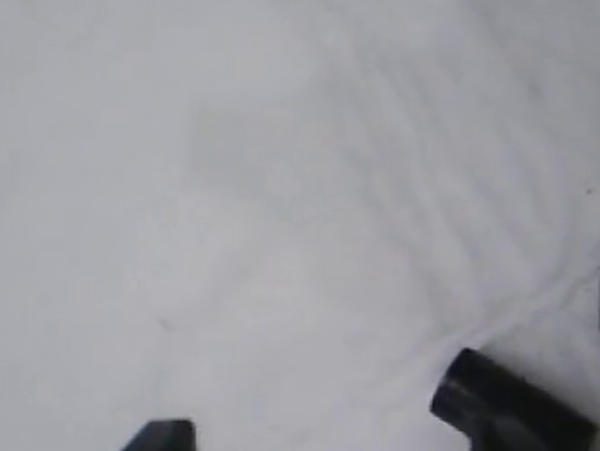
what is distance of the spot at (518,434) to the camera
approx. 10.7 cm
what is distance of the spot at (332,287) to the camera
approx. 22.0 cm
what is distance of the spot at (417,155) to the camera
approx. 21.4 cm
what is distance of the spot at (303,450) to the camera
approx. 21.9 cm
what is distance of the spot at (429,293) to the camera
approx. 21.1 cm
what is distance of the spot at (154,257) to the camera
approx. 23.9 cm
